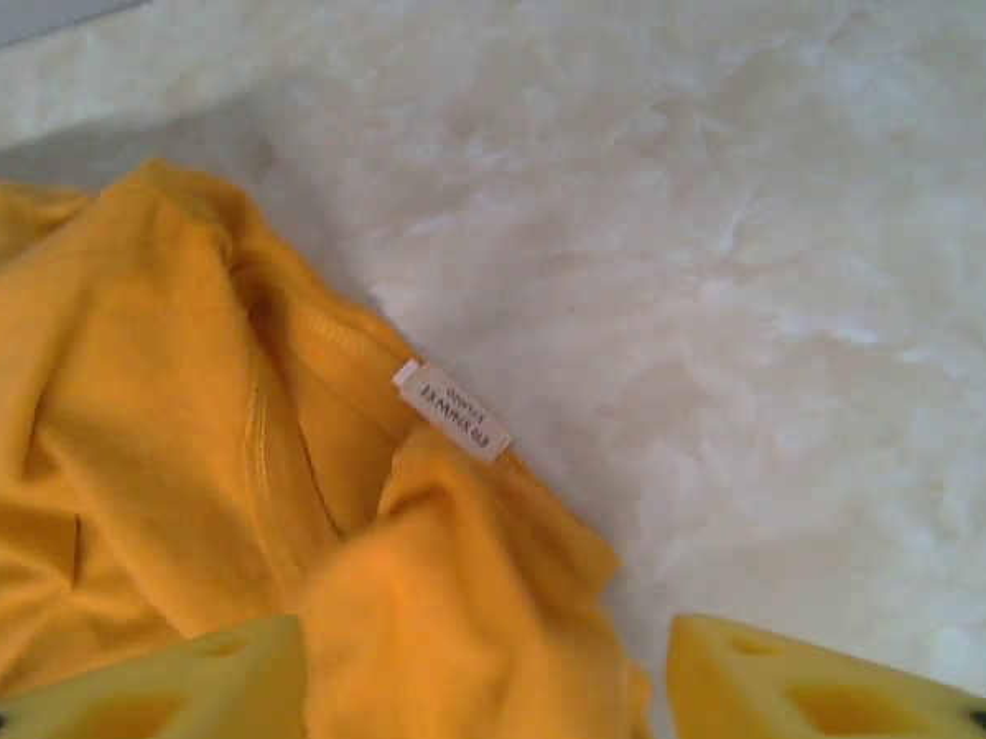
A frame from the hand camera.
1. Would a small rightward shift of the gripper, as seen by the wrist camera, take it away from or toward the collar? Answer in JSON.
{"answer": "away from"}
2. Dragging the collar to the left in the image: away from the centre or toward the centre? Answer in JSON.
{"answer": "away from the centre"}
